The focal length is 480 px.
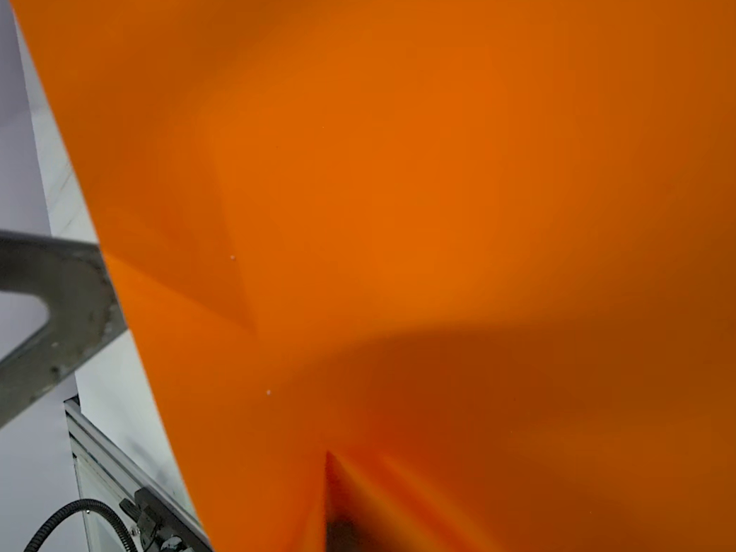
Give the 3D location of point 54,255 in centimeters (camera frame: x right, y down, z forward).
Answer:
(-5.7, -0.3, 8.1)

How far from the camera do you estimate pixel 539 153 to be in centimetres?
6.9

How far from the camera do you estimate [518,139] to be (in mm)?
69

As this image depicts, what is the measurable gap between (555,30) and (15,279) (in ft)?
0.32

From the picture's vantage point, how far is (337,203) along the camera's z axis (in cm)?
7.7

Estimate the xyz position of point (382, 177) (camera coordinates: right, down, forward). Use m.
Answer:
(0.002, -0.014, 0.075)

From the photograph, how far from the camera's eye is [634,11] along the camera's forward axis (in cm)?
6.4

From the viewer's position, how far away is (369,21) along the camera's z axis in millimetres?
70

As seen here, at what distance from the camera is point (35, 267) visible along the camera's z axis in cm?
8.1

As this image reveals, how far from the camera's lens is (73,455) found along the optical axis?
598 mm

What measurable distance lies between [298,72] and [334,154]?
0.01m

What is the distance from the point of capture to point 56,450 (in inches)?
22.67

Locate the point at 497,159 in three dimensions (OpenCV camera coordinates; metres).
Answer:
(0.018, -0.016, 0.070)

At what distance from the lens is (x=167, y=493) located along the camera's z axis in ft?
1.40

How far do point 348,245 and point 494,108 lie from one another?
0.094ft
